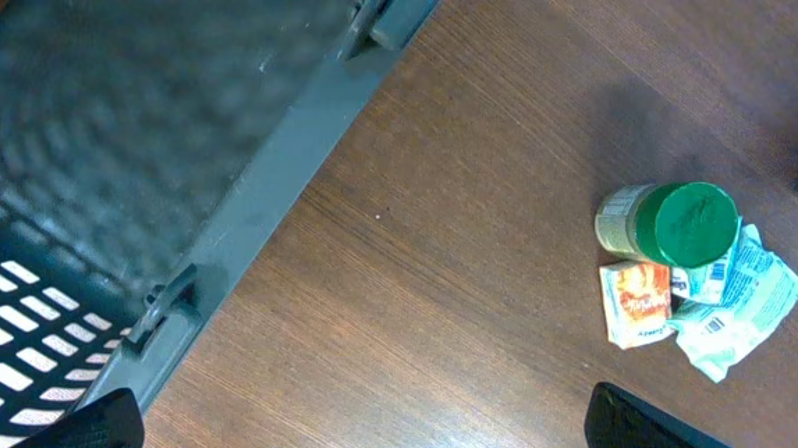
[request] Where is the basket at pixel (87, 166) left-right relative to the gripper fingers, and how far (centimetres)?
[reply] Left by 22.4 cm.
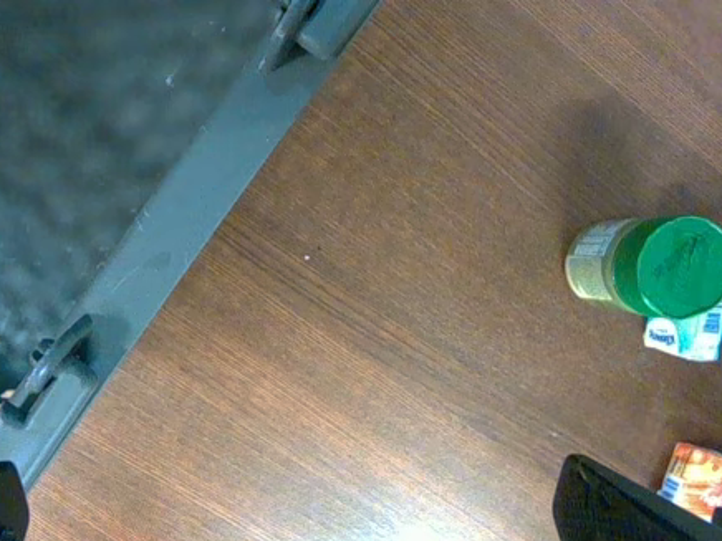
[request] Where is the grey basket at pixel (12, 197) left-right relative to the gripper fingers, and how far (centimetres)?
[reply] Left by 19.0 cm.
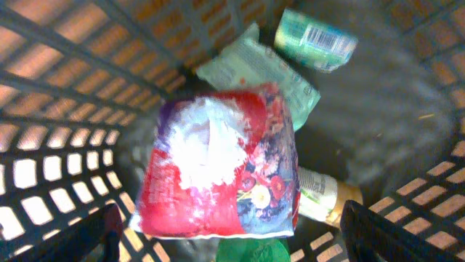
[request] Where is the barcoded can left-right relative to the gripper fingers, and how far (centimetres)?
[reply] Right by 7.9 cm.
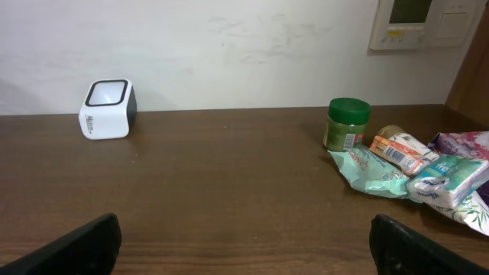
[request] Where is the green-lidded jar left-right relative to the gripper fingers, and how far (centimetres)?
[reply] Right by 17.0 cm.
